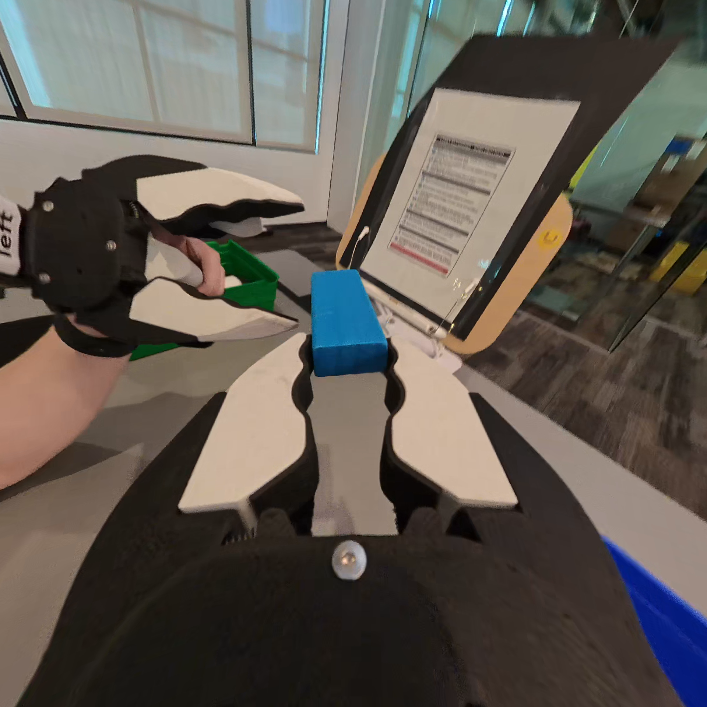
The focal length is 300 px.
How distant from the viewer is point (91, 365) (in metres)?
0.270

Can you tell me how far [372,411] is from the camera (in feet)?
1.598

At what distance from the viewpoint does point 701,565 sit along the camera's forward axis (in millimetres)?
376

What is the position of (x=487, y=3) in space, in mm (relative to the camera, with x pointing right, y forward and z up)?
(1655, 3669, 4329)

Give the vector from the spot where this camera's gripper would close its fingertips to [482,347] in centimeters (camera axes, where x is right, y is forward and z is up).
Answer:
(18.6, 27.8, 0.2)

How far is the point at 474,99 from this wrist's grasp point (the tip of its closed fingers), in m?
0.459

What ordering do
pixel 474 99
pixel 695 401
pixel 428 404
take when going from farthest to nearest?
pixel 695 401, pixel 474 99, pixel 428 404

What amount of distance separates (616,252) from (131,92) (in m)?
6.018

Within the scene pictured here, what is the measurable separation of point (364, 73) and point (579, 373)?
10.342 feet

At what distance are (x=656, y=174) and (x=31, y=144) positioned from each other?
655.7cm

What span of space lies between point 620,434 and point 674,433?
385 millimetres

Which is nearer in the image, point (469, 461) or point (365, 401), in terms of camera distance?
point (469, 461)

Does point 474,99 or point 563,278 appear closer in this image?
point 474,99

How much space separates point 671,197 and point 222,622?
613.1 centimetres

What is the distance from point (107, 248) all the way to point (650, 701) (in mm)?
240

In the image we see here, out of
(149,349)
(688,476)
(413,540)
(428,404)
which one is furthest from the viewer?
(688,476)

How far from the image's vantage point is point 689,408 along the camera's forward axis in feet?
6.170

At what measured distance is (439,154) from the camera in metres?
0.442

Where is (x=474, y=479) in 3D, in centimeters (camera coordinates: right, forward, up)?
(2.8, 6.8, -2.9)

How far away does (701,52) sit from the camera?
3638 mm

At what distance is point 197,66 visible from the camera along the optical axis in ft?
7.370

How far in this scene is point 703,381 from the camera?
217.7cm

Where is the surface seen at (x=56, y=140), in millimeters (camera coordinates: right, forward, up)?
(-1940, 1936, 1388)

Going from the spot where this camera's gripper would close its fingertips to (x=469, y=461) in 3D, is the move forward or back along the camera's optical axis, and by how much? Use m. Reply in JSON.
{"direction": "back", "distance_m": 0.074}

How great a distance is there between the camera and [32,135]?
6.112 ft

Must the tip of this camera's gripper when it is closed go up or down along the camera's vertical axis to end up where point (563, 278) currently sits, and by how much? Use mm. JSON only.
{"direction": "up", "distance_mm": 901}

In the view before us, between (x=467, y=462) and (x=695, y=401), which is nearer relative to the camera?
(x=467, y=462)
